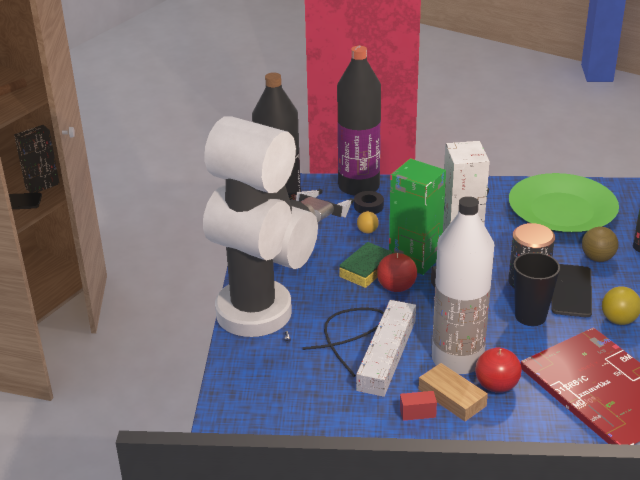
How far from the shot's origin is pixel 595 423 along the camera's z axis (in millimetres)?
1640

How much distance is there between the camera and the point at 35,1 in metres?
2.455

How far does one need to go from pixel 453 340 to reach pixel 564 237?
472 mm

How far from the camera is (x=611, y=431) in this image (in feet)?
5.333

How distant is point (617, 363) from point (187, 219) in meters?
1.995

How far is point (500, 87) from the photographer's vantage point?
4.232 metres

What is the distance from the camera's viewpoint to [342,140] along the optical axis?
85.06 inches

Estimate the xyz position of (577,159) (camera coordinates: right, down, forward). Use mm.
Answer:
(910, -284, 3763)

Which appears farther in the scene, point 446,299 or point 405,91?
point 405,91

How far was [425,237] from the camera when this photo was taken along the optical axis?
1940 mm

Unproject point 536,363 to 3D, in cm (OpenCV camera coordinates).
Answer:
(35.7, 20.4, 175.6)

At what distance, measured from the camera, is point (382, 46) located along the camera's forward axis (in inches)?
129.04

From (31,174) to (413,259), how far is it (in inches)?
56.46

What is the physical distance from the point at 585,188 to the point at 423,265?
0.448 metres

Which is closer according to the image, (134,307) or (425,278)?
(425,278)

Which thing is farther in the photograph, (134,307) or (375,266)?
(134,307)

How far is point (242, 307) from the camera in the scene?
184.7 cm

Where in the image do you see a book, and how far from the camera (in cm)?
[593, 384], 171.2 cm
